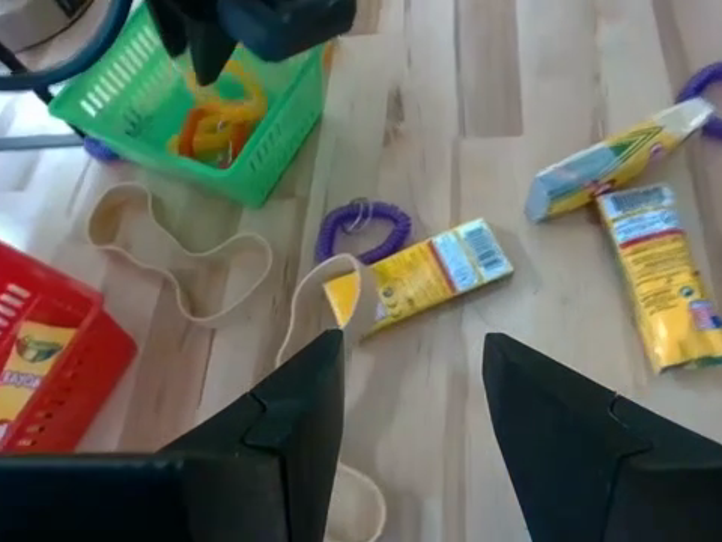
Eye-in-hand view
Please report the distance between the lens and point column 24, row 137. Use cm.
Approximately 38.9 centimetres.
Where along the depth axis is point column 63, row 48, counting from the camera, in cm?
Approximately 43.4 centimetres.
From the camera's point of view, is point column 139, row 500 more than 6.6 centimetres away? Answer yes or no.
No.
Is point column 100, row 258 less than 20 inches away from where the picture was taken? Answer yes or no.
Yes.
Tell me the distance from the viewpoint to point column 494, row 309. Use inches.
Approximately 10.1 inches.
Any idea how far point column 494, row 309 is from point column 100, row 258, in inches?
Approximately 10.0 inches.
